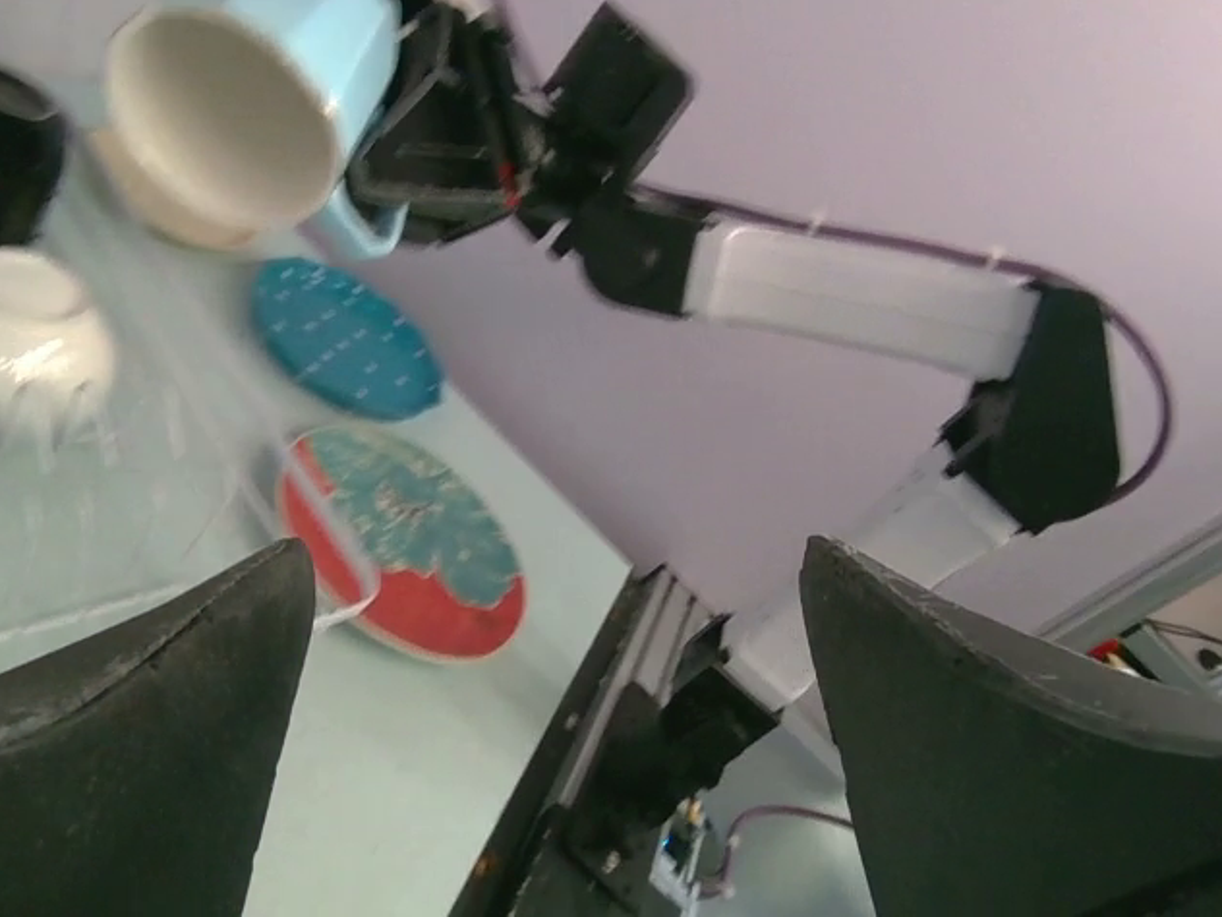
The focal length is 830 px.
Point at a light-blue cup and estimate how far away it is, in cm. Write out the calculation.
Position in the image: (244, 80)
Endpoints: (113, 123), (368, 123)
Size in pixels = 368 - 113 = 255 px
Physical size ≈ 8.8 cm
Distance = focal length × physical size / size in pixels = 830 × 8.8 / 255 = 28.6 cm
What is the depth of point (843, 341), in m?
0.45
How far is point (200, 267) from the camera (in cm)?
70.5
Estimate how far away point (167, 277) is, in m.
0.66
